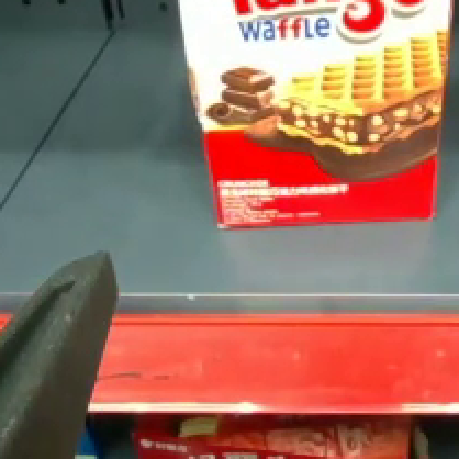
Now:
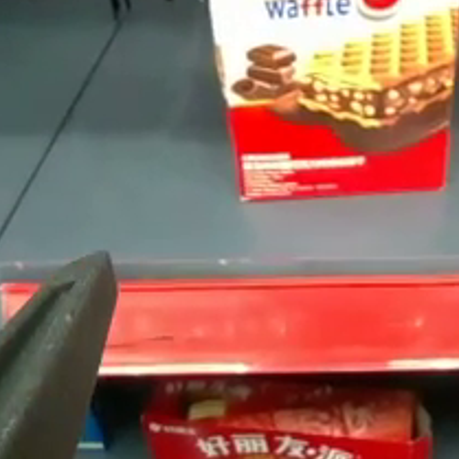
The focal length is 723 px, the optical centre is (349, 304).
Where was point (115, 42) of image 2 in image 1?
[105, 53]
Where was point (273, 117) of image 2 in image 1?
[250, 143]
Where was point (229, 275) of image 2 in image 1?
[201, 309]
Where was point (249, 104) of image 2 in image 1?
[224, 129]
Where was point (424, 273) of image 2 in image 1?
[407, 311]
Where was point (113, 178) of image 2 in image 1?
[89, 201]
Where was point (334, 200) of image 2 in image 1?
[317, 230]
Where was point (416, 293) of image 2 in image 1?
[397, 332]
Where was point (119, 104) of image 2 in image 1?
[103, 120]
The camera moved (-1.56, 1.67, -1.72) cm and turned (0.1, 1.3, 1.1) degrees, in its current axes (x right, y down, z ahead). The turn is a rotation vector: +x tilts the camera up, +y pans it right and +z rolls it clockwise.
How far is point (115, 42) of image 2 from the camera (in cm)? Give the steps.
Same point in image 1: (105, 53)
Lens distortion: small
Corrected for the turn = (105, 53) rotated by (-0.1, -1.3, -1.1) degrees = (82, 57)
Disparity in x = 82 - 115 = -33 px
Pixels from centre = 82 - 349 = -267 px
Depth = (focal length · move right - pixels from centre · move ahead) / disparity = (723 · (-1.56) - (-267) · (-1.72)) / (-33) = (-1127.88 - 459.24) / (-33) = -1587.12 / (-33) = 48.1 cm
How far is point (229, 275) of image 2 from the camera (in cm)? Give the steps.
Same point in image 1: (201, 309)
Lens distortion: small
Corrected for the turn = (201, 309) rotated by (-0.1, -1.3, -1.1) degrees = (184, 313)
Disparity in x = 184 - 229 = -45 px
Pixels from centre = 184 - 349 = -165 px
Depth = (focal length · move right - pixels from centre · move ahead) / disparity = (723 · (-1.56) - (-165) · (-1.72)) / (-45) = (-1127.88 - 283.8) / (-45) = -1411.68 / (-45) = 31.4 cm
